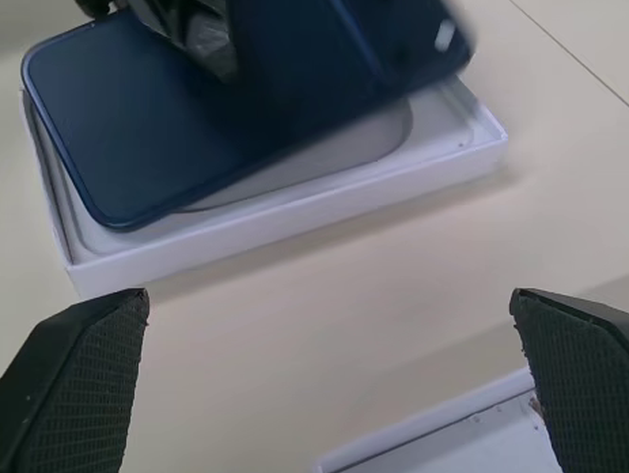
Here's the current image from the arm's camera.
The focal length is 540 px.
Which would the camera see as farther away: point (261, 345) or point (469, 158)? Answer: The farther one is point (469, 158).
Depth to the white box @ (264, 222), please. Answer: Its depth is about 19.0 cm.
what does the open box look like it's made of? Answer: Looks like white cardboard.
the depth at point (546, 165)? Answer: Its depth is about 22.9 cm.
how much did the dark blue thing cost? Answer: Can't tell from the photo.
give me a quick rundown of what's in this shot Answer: A dark blue flat object, blurred on one side, is over an open white box on a pale tabletop, with part of another white box or lid at the bottom and black gripper fingers at the lower corners.
